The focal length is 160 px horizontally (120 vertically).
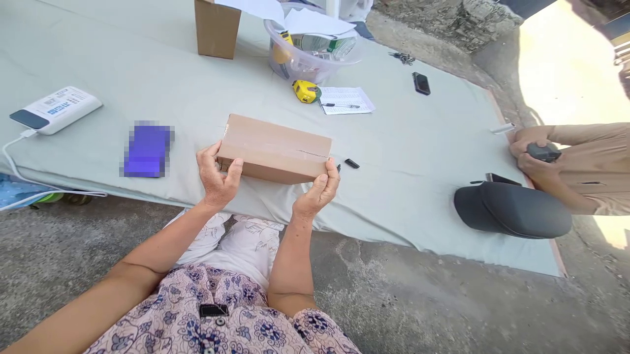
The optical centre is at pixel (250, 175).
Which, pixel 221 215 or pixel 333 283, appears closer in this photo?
pixel 221 215

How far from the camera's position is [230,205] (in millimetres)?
389

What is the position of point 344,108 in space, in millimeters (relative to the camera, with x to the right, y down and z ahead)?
(330, -314, 556)

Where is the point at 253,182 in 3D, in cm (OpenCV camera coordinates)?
(0.7, 2.5, 41.9)

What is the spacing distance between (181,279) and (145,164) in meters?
0.31

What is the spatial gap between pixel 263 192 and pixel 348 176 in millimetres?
281

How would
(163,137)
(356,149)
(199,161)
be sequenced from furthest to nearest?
(356,149), (163,137), (199,161)

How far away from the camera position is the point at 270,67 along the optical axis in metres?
0.54

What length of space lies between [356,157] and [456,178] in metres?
0.50

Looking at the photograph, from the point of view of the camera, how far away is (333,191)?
0.28m

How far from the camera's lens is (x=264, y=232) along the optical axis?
1.281 feet

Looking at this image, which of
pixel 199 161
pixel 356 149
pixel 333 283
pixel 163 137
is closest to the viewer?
pixel 199 161

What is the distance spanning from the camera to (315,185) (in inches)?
11.01

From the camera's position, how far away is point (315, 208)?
0.930ft

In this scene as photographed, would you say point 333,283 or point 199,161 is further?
point 333,283

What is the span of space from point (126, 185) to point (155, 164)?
0.08 meters

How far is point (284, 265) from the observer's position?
0.30 m

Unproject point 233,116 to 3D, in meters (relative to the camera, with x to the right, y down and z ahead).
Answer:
(-0.029, -0.138, 0.278)

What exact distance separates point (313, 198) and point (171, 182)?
0.30 metres

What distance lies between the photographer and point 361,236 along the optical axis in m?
0.43

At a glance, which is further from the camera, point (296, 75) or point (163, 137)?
point (296, 75)

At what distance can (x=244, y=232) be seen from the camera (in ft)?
1.36

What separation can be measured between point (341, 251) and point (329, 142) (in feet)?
3.20
